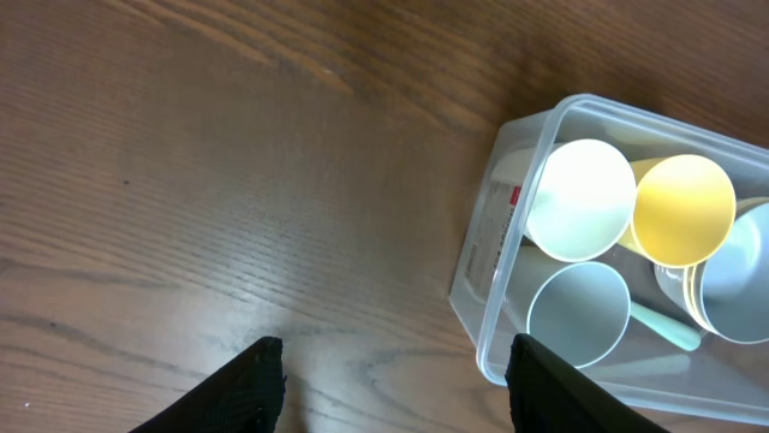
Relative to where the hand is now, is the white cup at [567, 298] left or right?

Right.

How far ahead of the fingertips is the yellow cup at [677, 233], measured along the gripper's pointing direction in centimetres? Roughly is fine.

17 centimeters.

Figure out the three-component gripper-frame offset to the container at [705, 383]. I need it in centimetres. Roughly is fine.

Right 29 centimeters, down 21 centimeters, forward 18 centimeters.

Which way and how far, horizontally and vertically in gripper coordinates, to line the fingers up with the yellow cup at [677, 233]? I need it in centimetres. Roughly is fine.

Right 20 centimeters, down 6 centimeters.

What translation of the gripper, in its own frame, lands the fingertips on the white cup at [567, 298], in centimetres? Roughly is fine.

Right 14 centimeters, down 11 centimeters, forward 16 centimeters.

